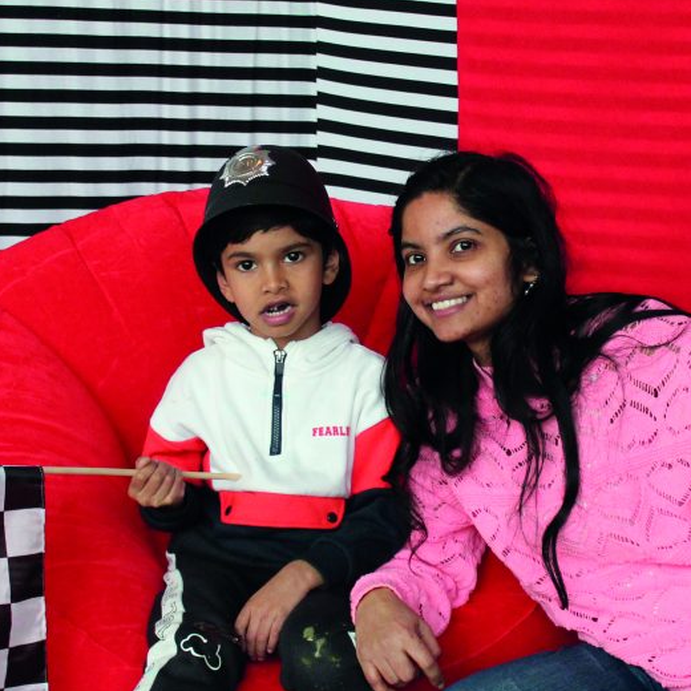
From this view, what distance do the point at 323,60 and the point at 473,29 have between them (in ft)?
1.39

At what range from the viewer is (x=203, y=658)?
6.22 ft

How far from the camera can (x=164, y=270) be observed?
95.4 inches

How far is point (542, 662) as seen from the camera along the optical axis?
192cm

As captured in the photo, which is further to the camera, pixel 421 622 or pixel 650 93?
pixel 650 93

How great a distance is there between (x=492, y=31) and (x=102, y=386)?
1.00 meters

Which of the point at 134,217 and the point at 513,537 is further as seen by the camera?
the point at 134,217

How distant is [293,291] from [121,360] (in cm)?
43

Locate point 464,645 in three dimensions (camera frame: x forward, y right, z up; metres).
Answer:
(1.99, 0.17, -0.42)

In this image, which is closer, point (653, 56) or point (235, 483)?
point (235, 483)

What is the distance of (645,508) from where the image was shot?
180cm

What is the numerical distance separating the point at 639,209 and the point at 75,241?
0.99 metres

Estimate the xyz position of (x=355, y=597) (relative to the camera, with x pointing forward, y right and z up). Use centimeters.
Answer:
(193, 1, -34)

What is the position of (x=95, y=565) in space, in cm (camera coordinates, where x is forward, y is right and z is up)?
(206, -36, -31)

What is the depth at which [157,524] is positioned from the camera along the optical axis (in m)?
2.10

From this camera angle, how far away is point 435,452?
6.59 feet

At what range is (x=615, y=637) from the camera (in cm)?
186

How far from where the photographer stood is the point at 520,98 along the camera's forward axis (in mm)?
2650

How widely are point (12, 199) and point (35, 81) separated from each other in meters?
0.23

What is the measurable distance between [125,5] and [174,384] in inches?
40.6

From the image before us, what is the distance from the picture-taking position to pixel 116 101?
287cm
